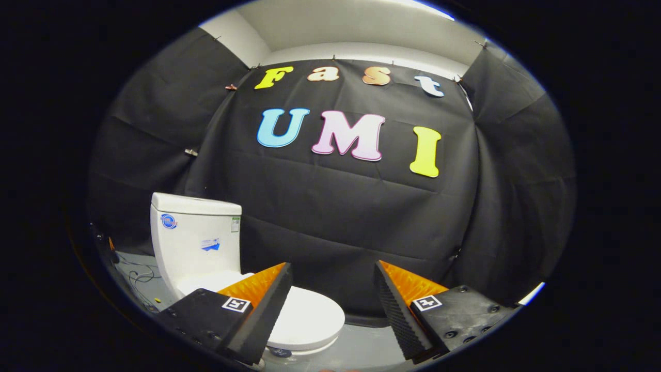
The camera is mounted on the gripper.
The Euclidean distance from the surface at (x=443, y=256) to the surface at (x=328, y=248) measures 59.6cm.
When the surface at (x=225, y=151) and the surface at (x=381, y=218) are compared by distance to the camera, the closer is the surface at (x=381, y=218).
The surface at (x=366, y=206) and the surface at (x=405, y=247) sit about 29.8cm from each other.
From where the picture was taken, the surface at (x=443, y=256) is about 67.5cm away.
